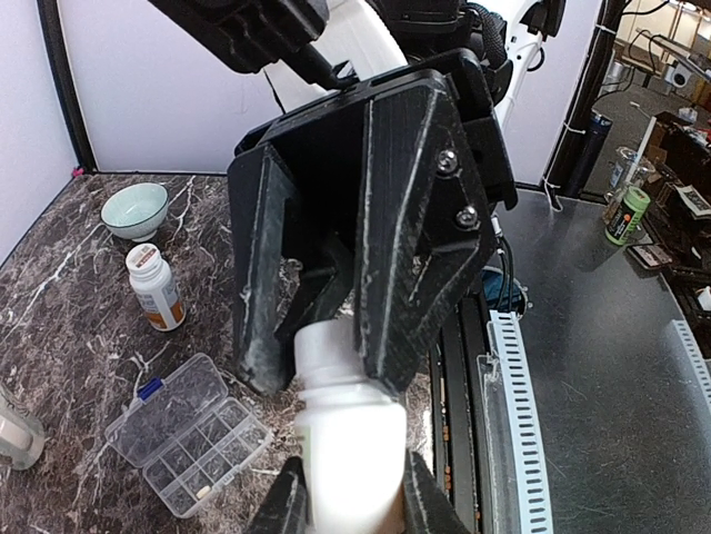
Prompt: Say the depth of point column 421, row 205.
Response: 8.8 cm

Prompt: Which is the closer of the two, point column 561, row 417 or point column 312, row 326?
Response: point column 312, row 326

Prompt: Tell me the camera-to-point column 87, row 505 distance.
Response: 27.2 cm

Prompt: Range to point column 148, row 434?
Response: 33.9 cm

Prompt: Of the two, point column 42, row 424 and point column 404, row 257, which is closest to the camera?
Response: point column 404, row 257

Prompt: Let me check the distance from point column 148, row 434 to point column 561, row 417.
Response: 46.2 cm

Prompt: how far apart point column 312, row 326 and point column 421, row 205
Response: 3.9 cm

